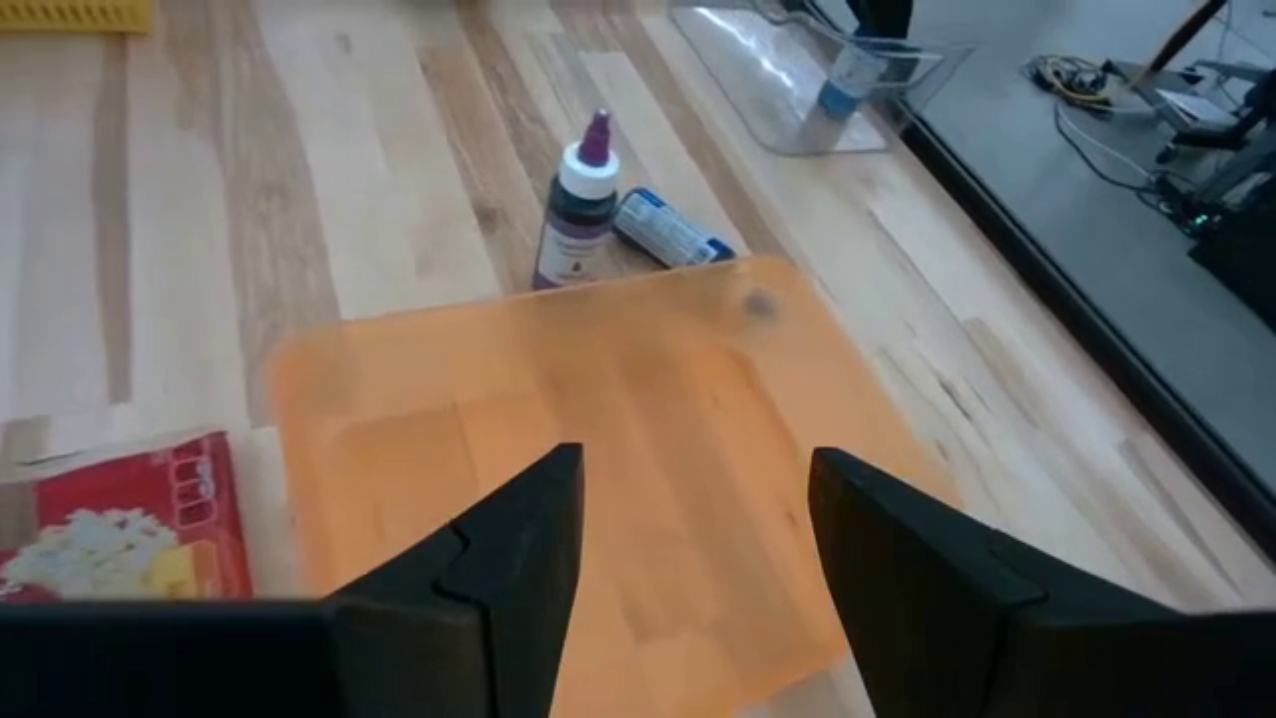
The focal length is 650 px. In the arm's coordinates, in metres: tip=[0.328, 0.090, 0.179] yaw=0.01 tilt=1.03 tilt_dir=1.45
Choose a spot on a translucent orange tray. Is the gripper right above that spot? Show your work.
Translucent orange tray: pixel (648, 459)
Spot straight below the gripper: (556, 695)
Gap right in the picture ≈ 0.038 m
Gap up in the picture ≈ 0.112 m
Picture right, in the arm's axes = (cos(yaw), sin(yaw)) = (cos(0.01), sin(0.01)) = (1.000, 0.010)
Picture up, in the arm's axes = (-sin(yaw), cos(yaw)) = (-0.010, 1.000)
Move = gap right × picture right + gap up × picture up = 0.038 × (1.000, 0.010) + 0.112 × (-0.010, 1.000) = (0.037, 0.112) m
Goal = tip + move = (0.328, 0.090) + (0.037, 0.112) = (0.365, 0.202) m
Length of the move = √(0.037² + 0.112²) = 0.118 m
Lined up (within 0.02 m)? 0.118 ≥ 0.02, so no
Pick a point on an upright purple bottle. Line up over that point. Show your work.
Upright purple bottle: pixel (581, 200)
Spot straight below the gripper: (556, 695)
Gap right in the picture ≈ -0.016 m (as if seen from straight overhead; perspective puts the point's pixel right of the landing spot)
Gap up in the picture ≈ 0.201 m
Picture right, in the arm's axes = (cos(yaw), sin(yaw)) = (cos(0.01), sin(0.01)) = (1.000, 0.010)
Picture up, in the arm's axes = (-sin(yaw), cos(yaw)) = (-0.010, 1.000)
Move = gap right × picture right + gap up × picture up = -0.016 × (1.000, 0.010) + 0.201 × (-0.010, 1.000) = (-0.018, 0.201) m
Goal = tip + move = (0.328, 0.090) + (-0.018, 0.201) = (0.310, 0.291) m
Length of the move = √((-0.018)² + 0.201²) = 0.202 m
Lined up to begin with (within 0.02 m)? 0.202 ≥ 0.02, so no
